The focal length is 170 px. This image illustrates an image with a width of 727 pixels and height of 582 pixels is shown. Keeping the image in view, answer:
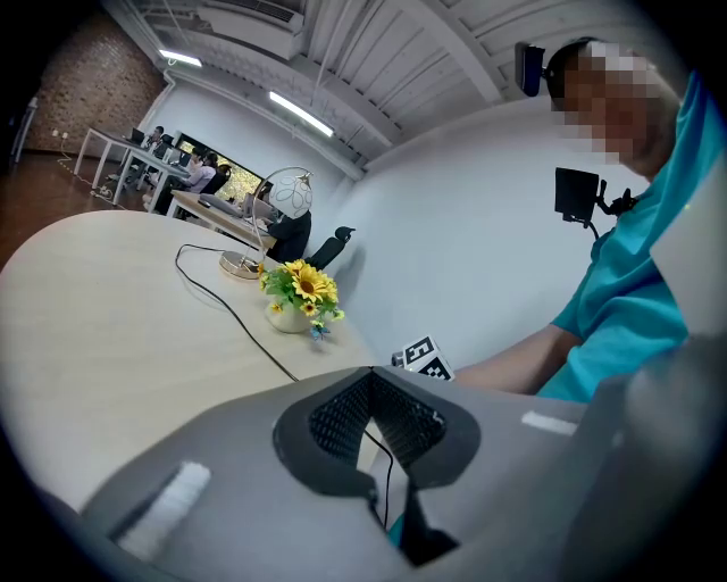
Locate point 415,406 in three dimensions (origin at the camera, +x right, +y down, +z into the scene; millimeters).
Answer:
(20, 55, 64)

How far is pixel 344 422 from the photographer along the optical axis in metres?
0.070

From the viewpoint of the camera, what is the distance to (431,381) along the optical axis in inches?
3.25

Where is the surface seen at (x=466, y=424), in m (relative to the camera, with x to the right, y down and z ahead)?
(0.034, 0.050, 0.044)

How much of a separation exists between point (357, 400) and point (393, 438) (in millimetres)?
32

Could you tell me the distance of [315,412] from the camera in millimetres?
54

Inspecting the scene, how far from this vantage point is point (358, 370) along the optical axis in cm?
9.6

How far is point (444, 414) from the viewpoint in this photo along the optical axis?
0.052 metres

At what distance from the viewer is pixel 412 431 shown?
0.064 metres

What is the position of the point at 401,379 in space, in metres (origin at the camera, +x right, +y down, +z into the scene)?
(0.018, 0.054, 0.086)

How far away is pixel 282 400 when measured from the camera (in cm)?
5.9

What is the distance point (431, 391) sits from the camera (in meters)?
0.071

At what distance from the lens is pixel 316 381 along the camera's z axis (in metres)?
0.081
